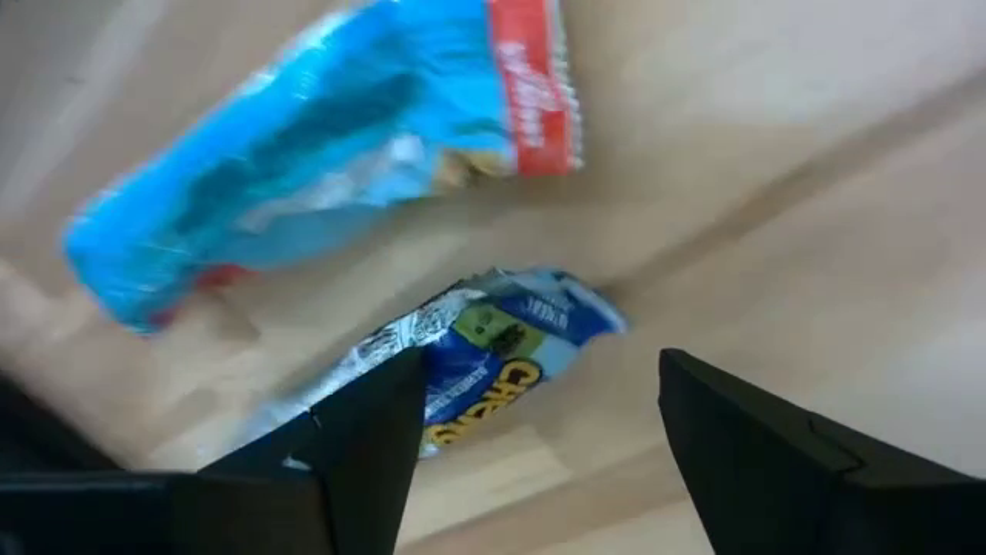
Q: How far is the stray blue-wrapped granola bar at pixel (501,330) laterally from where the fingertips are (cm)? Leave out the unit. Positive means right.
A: -0.9
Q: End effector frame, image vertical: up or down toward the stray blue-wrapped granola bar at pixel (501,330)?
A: up
